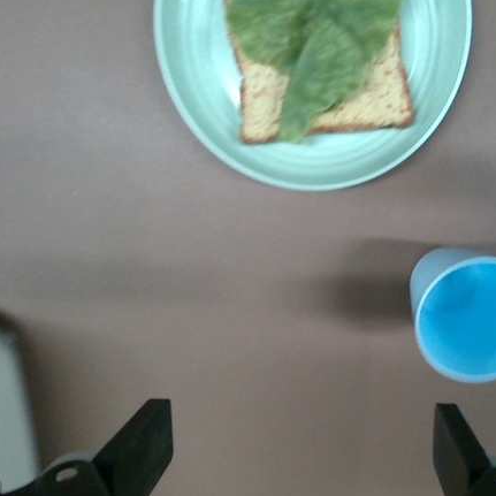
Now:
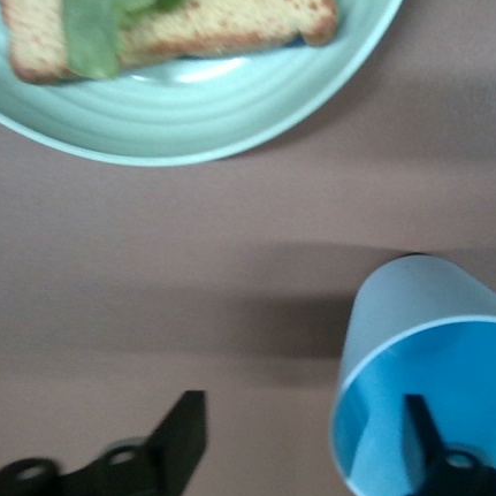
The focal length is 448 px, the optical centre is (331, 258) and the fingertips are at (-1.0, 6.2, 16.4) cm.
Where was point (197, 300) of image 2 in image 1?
[319, 272]
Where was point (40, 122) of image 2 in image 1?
[248, 163]
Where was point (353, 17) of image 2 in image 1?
[419, 114]
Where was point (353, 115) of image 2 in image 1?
[416, 166]
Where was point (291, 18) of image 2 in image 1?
[390, 117]
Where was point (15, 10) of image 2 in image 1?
[249, 109]
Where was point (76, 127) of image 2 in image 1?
[265, 167]
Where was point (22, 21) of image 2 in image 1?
[251, 114]
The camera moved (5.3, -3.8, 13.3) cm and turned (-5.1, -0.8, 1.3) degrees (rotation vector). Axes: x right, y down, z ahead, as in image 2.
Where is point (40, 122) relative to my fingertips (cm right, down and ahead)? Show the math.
Match in image 1: (248, 163)
Lens distortion: small
Corrected for the turn = (248, 163) rotated by (5.1, 0.8, -1.3) degrees = (250, 123)
Shift in x = 250 - 40 = 210 px
Pixels from centre = 250 - 331 = -81 px
Depth = (focal length * move right - pixels from centre * move ahead) / shift = (448 * 5.3 - (-81) * 13.3) / 210 = (2374.4 - (-1077.3)) / 210 = 3451.7 / 210 = 16.4 cm
Right of the camera = (x - centre x) * depth / focal length = (40 - 331) * 16.4 / 448 = -10.7 cm
Down from the camera = (y - centre y) * depth / focal length = (122 - 258) * 16.4 / 448 = -5.0 cm
Offset = (right, down, depth) - fingertips = (-10.7, -5.0, 16.4) - (-1.0, 6.2, 16.4) = (-9.7, -11.2, 0.0) cm
If I closed now, would that point be between the fingertips? no
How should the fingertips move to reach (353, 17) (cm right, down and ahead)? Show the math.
Match in image 1: (419, 114)
Lens distortion: small
Corrected for the turn = (419, 114) rotated by (5.1, 0.8, -1.3) degrees = (425, 66)
Shift in x = 425 - 353 = 72 px
Pixels from centre = 425 - 331 = 94 px
Depth = (focal length * move right - pixels from centre * move ahead) / shift = (448 * 5.3 - 94 * 13.3) / 72 = (2374.4 - 1250.2) / 72 = 1124.2 / 72 = 15.6 cm
Right of the camera = (x - centre x) * depth / focal length = (353 - 331) * 15.6 / 448 = 0.8 cm
Down from the camera = (y - centre y) * depth / focal length = (17 - 258) * 15.6 / 448 = -8.4 cm
Offset = (right, down, depth) - fingertips = (0.8, -8.4, 15.6) - (-1.0, 6.2, 16.4) = (1.8, -14.6, -0.8) cm
If I closed now, would that point be between the fingertips? no
